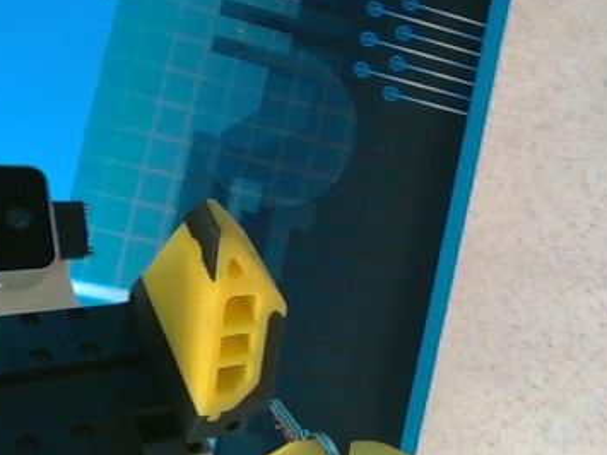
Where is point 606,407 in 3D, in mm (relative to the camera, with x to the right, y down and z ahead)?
(185, 110, 399)

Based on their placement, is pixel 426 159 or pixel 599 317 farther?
pixel 426 159

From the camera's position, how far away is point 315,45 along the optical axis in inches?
30.01

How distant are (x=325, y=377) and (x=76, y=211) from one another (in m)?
0.530

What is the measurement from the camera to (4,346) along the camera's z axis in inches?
8.58

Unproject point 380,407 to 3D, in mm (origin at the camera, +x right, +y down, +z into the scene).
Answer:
(88, 206, 759)

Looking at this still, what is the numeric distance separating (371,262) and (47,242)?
542mm

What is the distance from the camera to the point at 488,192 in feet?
2.144

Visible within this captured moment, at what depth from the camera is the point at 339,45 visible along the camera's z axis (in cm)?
76.6

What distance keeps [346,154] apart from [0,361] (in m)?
0.583

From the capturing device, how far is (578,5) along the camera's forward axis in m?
0.556

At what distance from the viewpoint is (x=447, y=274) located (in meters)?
0.750

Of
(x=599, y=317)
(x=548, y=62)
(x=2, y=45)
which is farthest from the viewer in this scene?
(x=2, y=45)

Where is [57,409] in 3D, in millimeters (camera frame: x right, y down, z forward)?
(-76, 57, 211)

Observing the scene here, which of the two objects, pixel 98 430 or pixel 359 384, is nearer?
pixel 98 430

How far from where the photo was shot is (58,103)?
0.719m

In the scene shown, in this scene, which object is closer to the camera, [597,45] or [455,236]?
[597,45]

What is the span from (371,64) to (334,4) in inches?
3.16

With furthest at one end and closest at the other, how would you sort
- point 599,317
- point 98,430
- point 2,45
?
point 2,45 → point 599,317 → point 98,430

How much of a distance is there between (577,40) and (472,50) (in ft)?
0.821

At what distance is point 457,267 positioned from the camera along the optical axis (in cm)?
68.9

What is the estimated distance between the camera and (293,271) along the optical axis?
751 millimetres
